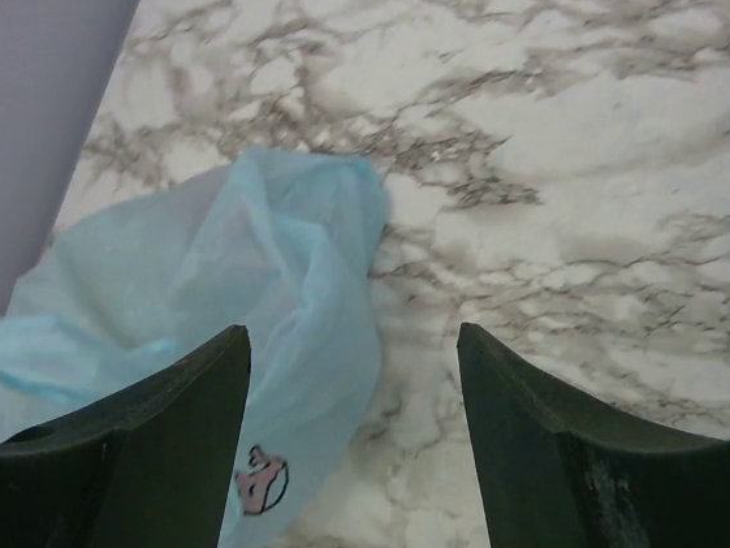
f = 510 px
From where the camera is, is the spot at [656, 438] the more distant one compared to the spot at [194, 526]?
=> no
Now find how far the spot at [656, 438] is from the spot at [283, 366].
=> Roughly 228 mm in a straight line.
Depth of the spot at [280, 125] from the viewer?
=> Looks like 479 mm.
